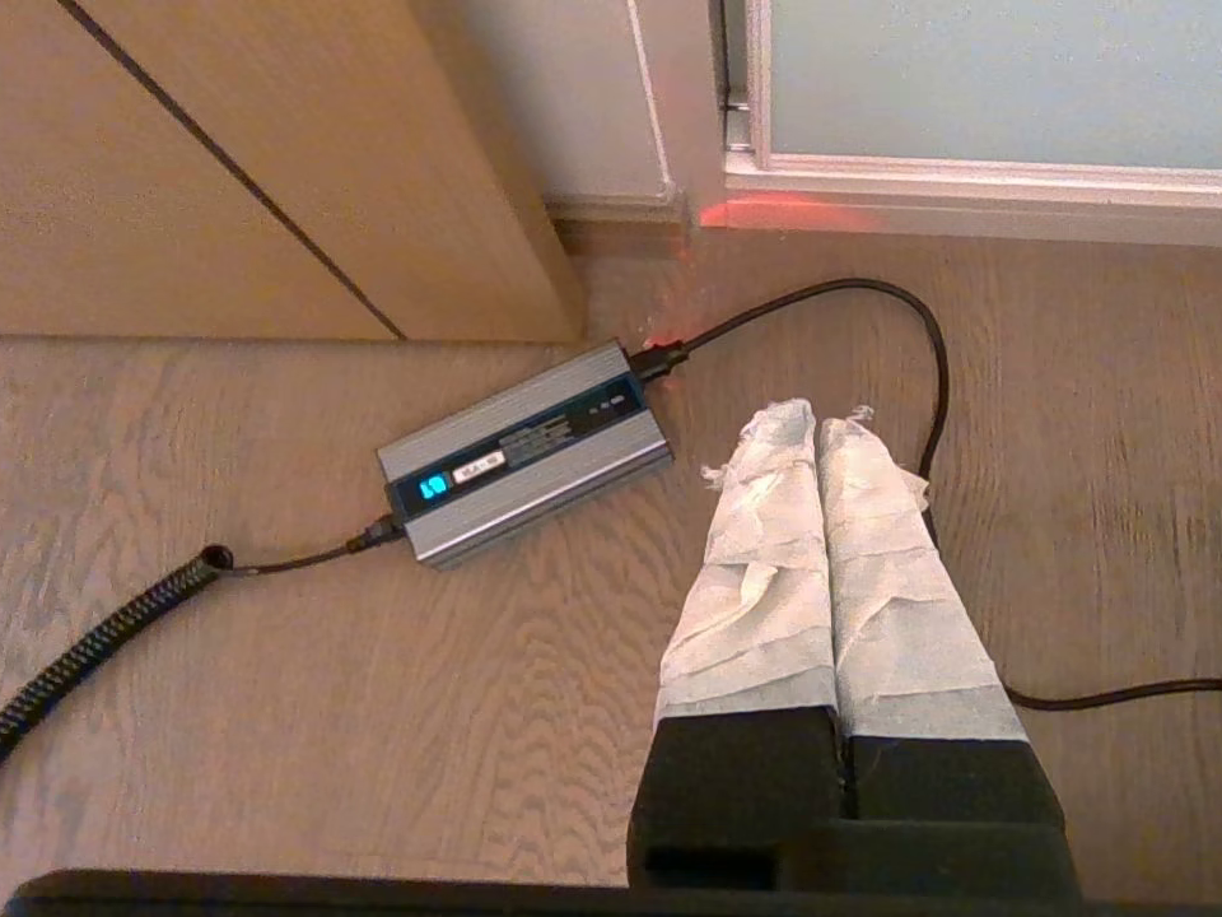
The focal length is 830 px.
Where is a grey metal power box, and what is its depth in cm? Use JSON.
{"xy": [526, 451], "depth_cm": 67.9}
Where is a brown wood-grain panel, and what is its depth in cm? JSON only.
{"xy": [167, 166], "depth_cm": 50.7}
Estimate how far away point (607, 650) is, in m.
0.685
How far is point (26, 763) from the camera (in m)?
0.699
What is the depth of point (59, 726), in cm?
70.3
